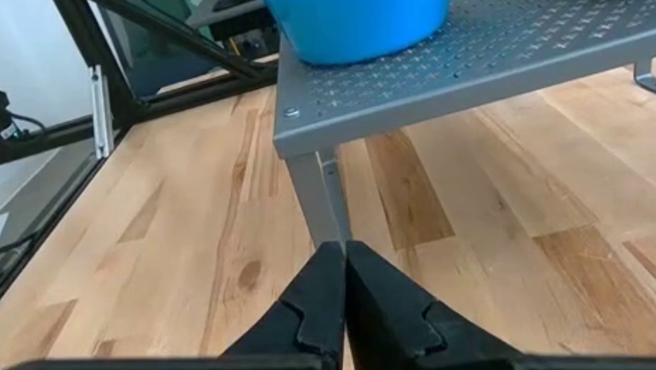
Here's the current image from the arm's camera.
Depth estimate for the surface at x=310, y=47, please. Give it in millimetres. Leave out the unit. -> 270
What is the depth value of the surface at x=16, y=213? Give it in millimetres. Leave out the unit. -> 2158
How far away from the viewer does the surface at x=112, y=116 sit? Give it in millimetres. Leave out the unit. -> 731
Estimate the camera's range to the surface at x=310, y=217. Give it in millimetres. Leave out the unit. -> 240
quick q: the surface at x=557, y=272 under 600mm from the cam? -> Yes.
